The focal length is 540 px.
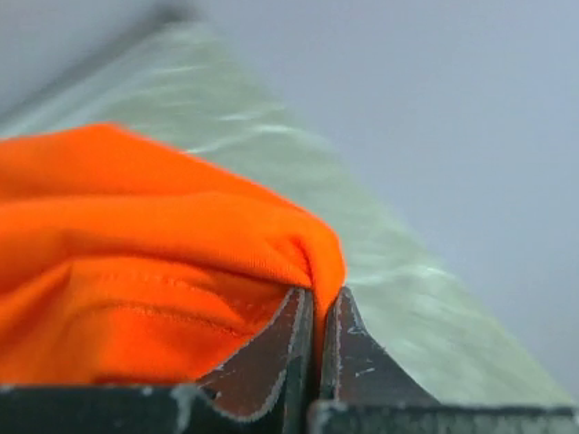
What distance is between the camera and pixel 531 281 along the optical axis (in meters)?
0.69

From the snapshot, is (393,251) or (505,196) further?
(393,251)

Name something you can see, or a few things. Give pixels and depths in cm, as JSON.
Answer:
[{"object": "orange cloth", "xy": [88, 256], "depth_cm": 16.5}]

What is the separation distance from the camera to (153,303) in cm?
16.1

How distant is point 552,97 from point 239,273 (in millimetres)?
490

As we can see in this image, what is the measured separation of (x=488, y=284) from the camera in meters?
0.73

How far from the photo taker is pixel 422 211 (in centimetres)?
71.3

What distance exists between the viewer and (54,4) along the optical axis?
46.7 centimetres

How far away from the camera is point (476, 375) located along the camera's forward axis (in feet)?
2.28

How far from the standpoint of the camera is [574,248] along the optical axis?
62.8 cm

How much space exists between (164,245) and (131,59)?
1.671ft

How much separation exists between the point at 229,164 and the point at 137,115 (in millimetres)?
109

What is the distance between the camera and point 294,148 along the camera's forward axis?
2.234 feet

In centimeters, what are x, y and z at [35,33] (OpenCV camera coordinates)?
(-21.1, -15.3, 47.8)

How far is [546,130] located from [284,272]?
50.4 cm

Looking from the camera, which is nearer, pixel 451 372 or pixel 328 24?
pixel 328 24

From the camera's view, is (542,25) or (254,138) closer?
(542,25)

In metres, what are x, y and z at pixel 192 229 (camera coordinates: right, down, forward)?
(-0.028, 0.004, 0.160)
